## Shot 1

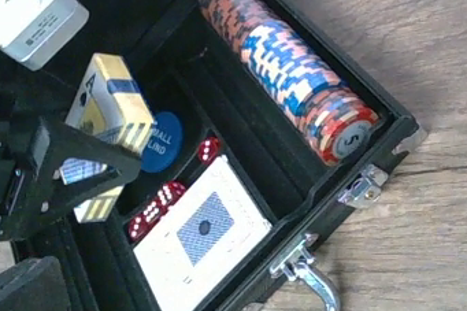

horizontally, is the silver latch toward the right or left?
right
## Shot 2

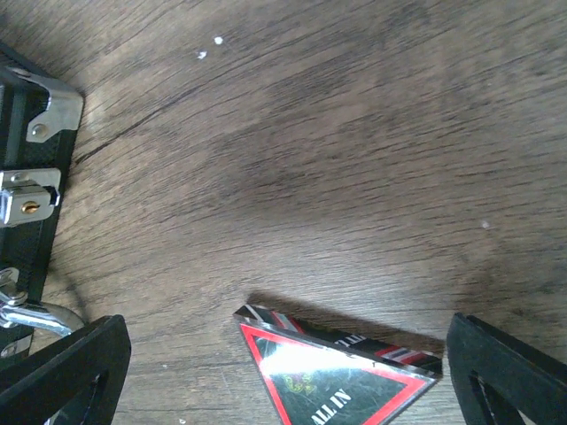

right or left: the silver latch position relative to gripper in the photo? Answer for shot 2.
left
